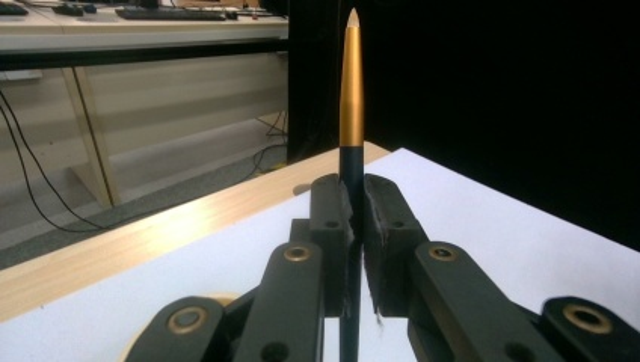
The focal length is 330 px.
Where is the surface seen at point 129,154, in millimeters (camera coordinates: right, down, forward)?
(-1004, -140, 1709)

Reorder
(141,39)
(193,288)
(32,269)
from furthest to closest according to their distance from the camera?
(141,39) > (32,269) > (193,288)

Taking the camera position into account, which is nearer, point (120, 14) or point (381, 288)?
point (381, 288)

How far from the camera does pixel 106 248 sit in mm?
394

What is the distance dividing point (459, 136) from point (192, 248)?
977mm

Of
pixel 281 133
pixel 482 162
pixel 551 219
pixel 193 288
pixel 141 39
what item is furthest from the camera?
pixel 281 133

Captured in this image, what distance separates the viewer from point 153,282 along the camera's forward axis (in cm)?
33.1

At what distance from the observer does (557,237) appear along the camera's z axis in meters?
0.469

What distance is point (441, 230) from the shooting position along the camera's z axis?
0.459 m

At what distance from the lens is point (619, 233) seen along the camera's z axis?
833 millimetres

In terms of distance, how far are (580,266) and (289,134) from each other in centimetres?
125.4

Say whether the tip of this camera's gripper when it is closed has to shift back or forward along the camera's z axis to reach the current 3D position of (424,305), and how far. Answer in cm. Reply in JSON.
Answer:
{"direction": "back", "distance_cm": 4.5}

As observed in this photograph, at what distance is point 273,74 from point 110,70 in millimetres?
810

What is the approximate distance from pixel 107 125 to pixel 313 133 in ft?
2.840

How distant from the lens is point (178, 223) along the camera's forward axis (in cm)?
44.3

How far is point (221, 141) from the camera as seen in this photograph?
2028mm

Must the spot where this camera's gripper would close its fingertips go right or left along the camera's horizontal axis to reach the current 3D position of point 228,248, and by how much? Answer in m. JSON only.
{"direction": "left", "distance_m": 0.117}

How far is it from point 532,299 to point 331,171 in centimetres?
35.9

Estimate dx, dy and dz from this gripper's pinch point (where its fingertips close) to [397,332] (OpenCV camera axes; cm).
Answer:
(6.5, 13.8, 20.0)

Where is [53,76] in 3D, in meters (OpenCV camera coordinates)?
(-0.896, -0.353, 1.090)

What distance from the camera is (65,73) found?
1111 millimetres

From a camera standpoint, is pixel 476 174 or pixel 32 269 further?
pixel 476 174

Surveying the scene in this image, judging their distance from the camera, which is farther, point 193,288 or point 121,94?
point 121,94

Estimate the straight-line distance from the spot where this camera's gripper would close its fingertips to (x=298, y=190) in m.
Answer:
0.430

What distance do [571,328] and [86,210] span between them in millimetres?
1716

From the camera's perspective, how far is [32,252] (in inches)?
47.18

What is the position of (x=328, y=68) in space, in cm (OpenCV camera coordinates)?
(3.5, -50.1, 145.4)
